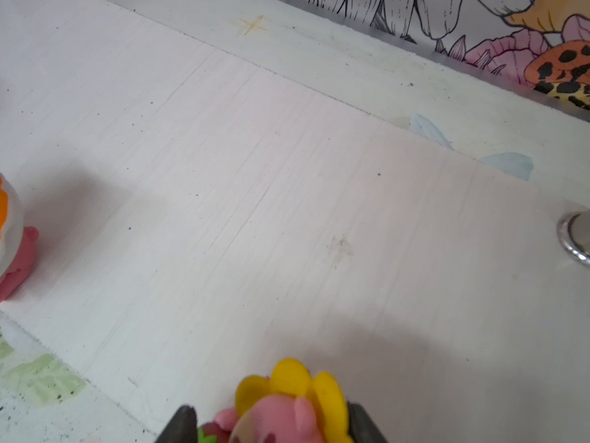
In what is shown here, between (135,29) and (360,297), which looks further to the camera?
(135,29)

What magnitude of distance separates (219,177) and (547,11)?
1.082 feet

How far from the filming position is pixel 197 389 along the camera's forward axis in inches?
5.12

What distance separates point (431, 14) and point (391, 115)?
133 mm

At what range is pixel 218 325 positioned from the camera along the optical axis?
14.3 cm

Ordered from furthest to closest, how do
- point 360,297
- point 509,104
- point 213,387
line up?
point 509,104
point 360,297
point 213,387

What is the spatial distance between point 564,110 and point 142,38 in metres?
0.39

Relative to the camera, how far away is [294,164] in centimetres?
18.8

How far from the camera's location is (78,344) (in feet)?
0.44

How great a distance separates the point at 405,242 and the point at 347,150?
61mm

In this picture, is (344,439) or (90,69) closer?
(344,439)

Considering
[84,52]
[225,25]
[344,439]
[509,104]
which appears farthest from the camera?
[225,25]

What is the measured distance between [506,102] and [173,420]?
14.33 inches

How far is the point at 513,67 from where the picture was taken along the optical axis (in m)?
0.36

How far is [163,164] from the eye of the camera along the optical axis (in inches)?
7.15

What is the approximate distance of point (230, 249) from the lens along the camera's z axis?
0.527 feet

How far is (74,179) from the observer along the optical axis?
0.564 ft

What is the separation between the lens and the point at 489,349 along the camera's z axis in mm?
149

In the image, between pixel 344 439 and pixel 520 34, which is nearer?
pixel 344 439

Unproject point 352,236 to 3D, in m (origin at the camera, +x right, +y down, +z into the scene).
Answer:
(0.029, 0.008, 0.170)

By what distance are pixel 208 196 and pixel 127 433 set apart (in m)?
0.14

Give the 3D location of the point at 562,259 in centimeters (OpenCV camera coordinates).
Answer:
(13.4, 1.8, 17.4)

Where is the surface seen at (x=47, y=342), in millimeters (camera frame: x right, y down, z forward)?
(-112, 51, 132)
